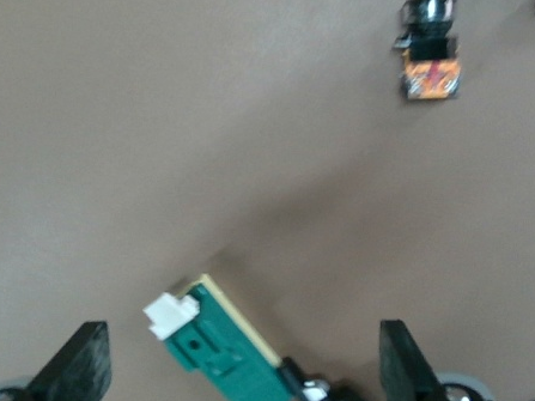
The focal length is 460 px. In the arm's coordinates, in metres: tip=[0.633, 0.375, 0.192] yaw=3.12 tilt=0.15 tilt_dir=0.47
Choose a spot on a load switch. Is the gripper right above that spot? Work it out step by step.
Load switch: pixel (218, 351)
Spot straight below the gripper: (292, 196)
Offset right in the picture ≈ -0.052 m
Offset up in the picture ≈ -0.109 m
Picture right, in the arm's axes = (cos(yaw), sin(yaw)) = (cos(3.12), sin(3.12)) = (-1.000, 0.022)
Picture up, in the arm's axes = (-sin(yaw), cos(yaw)) = (-0.022, -1.000)
Move = offset right * picture right + offset up * picture up = -0.052 * (-1.000, 0.022) + (-0.109) * (-0.022, -1.000) = (0.054, 0.108) m
Target = tip + move = (0.633, 0.375) + (0.054, 0.108) = (0.687, 0.483) m
Distance to move = sqrt(0.054^2 + 0.108^2) = 0.121 m
Lined up (within 0.02 m)? 0.121 >= 0.02, so no
